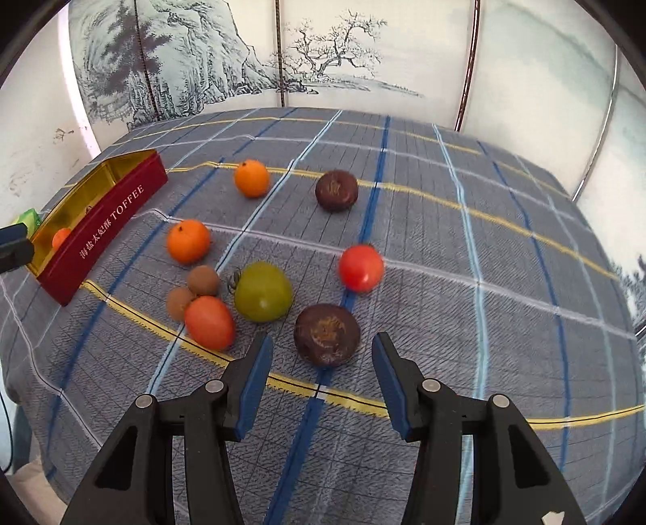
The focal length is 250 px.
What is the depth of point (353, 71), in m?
0.473
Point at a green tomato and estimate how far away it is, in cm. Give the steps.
Pixel: (263, 290)
Edges: (252, 262), (270, 321)
Apparent size = √((270 - 252)² + (321 - 262)²) = 62 px
Physical size ≈ 3.8 cm
Depth = focal length · physical size / apparent size = 250 · 3.8 / 62 = 15.3 cm
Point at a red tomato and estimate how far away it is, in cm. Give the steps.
Pixel: (361, 267)
Edges: (343, 251), (377, 285)
Apparent size = √((377 - 343)² + (285 - 251)²) = 48 px
Physical size ≈ 3.2 cm
Depth = focal length · physical size / apparent size = 250 · 3.2 / 48 = 16.7 cm
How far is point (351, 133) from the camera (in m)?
0.363
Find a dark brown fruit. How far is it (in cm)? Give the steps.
Pixel: (326, 341)
Edges: (293, 335), (360, 335)
Apparent size = 360 - 293 = 67 px
Physical size ≈ 3.8 cm
Depth = focal length · physical size / apparent size = 250 · 3.8 / 67 = 14.2 cm
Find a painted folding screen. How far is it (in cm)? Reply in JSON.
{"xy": [323, 60], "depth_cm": 46.7}
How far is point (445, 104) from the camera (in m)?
0.464
